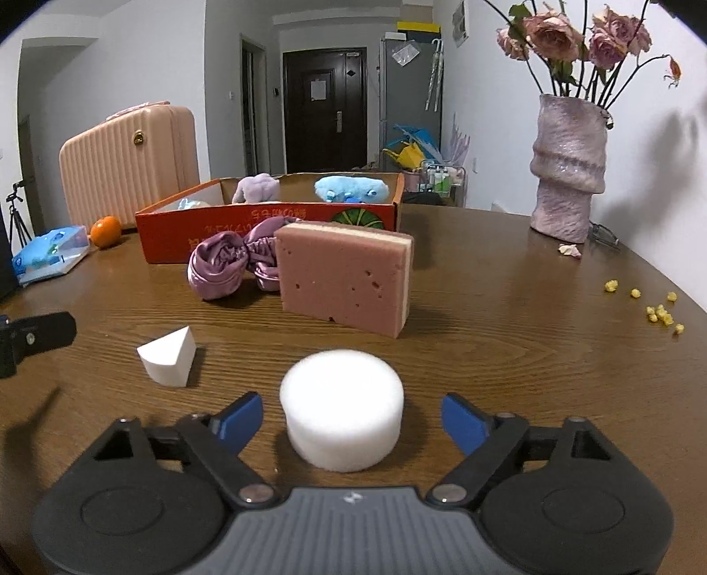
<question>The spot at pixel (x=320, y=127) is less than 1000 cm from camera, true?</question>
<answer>Yes.</answer>
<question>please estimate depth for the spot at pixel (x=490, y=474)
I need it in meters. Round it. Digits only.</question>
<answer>0.06</answer>
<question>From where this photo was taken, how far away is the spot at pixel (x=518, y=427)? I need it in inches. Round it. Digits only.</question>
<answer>3</answer>
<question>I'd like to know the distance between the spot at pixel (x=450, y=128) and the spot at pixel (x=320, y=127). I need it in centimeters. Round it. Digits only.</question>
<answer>263</answer>
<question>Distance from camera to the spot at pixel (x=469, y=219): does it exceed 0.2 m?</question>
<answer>Yes.</answer>
